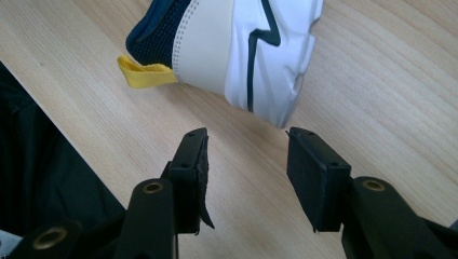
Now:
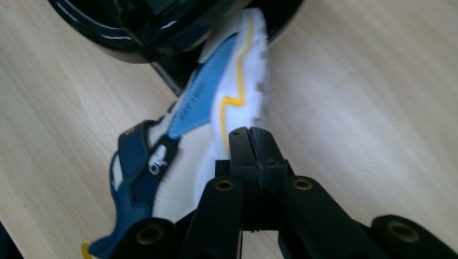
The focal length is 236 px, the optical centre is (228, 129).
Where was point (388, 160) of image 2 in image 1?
out of view
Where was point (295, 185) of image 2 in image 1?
on the gripper
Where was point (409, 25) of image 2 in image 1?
out of view
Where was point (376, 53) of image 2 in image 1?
out of view
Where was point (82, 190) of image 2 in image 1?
[102, 40]
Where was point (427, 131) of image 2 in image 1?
out of view
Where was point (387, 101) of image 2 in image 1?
out of view
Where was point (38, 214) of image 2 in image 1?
[58, 72]
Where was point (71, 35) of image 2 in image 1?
out of view
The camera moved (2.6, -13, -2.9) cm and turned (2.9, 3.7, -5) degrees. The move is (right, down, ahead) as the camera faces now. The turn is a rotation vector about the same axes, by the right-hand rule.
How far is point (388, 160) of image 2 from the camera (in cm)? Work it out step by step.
Same point in image 1: out of view, so can't triangulate
Depth by eye ≈ 20.5 cm
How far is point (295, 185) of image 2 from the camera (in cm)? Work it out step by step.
Same point in image 1: it moves with the camera, so can't triangulate
Depth by eye ≈ 7.2 cm
